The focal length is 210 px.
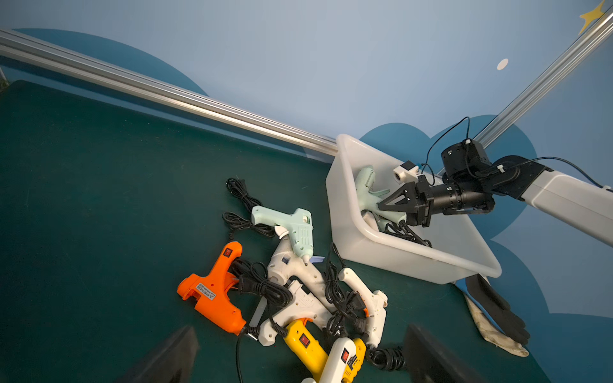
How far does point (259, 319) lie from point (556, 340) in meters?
0.695

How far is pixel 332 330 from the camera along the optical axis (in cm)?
30.9

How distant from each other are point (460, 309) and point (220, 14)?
767mm

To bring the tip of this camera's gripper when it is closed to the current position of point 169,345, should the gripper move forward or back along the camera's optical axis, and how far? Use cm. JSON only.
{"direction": "back", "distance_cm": 1.9}

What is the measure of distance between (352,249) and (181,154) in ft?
1.240

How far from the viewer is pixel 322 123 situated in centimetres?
57.5

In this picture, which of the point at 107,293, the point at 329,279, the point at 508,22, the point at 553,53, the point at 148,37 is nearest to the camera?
the point at 107,293

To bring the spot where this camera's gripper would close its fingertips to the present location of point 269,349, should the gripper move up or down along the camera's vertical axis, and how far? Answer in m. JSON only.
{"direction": "down", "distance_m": 0.137}

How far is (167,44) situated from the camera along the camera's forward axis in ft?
1.351

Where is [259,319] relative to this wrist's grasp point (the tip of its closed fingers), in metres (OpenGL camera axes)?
(-0.060, -0.100, -0.199)

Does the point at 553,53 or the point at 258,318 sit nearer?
the point at 258,318

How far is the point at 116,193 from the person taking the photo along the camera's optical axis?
32.6 cm

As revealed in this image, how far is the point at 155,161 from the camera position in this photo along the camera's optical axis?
388 mm

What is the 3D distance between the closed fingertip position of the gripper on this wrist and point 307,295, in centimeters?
25.6

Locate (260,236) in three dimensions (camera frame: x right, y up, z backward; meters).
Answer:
(-0.077, -0.059, -0.389)

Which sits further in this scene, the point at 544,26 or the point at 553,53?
the point at 553,53

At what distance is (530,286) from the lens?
54.4cm

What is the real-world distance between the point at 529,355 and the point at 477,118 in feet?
1.912

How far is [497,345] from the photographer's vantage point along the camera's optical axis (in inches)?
18.56

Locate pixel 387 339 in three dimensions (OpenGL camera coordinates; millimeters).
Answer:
(146, -223, -373)

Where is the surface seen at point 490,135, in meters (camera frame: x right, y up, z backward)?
(0.565, 0.189, -0.644)

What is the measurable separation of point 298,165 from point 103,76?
1.344 ft

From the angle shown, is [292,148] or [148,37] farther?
[292,148]

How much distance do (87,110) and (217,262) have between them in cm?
37.0

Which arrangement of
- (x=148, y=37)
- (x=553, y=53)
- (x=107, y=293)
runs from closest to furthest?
(x=107, y=293), (x=148, y=37), (x=553, y=53)

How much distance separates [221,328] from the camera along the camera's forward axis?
0.273 m

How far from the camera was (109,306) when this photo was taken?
9.78 inches
